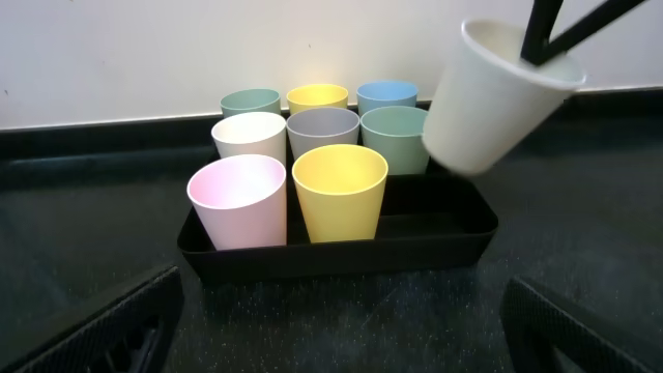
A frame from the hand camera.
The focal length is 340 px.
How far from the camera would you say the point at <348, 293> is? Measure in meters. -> approximately 0.281 m
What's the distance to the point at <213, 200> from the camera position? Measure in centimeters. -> approximately 29.9 cm
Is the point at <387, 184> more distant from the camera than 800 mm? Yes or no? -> no
